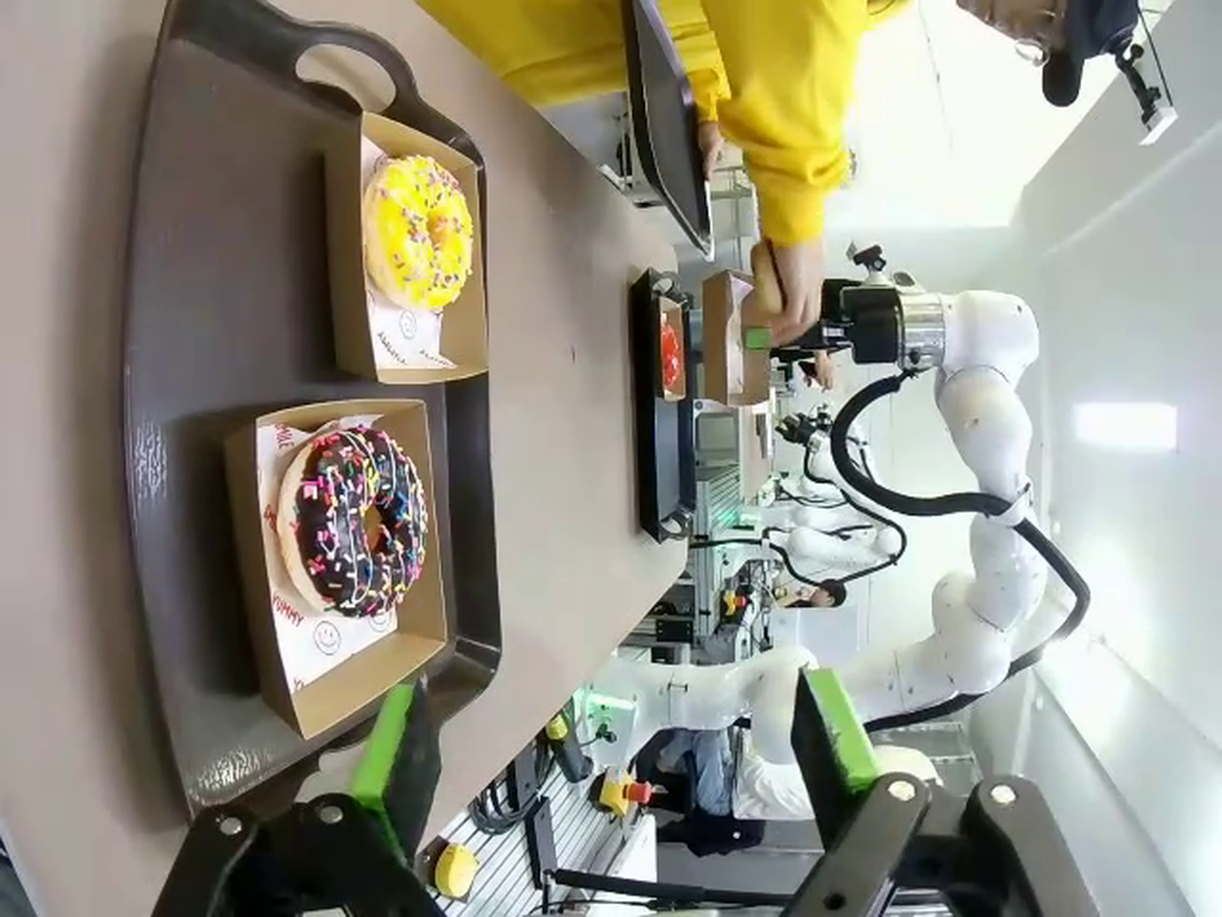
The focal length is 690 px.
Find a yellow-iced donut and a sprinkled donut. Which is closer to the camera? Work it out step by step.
Yellow-iced donut: pixel (417, 218), depth ≈ 35.2 cm
Sprinkled donut: pixel (350, 472), depth ≈ 30.2 cm
Depths: 30.2 < 35.2
Closer to the camera: sprinkled donut
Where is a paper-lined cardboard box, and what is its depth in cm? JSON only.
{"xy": [736, 371], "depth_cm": 70.1}
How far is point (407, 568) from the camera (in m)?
0.34
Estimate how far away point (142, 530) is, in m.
0.23
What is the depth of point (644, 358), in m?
0.94
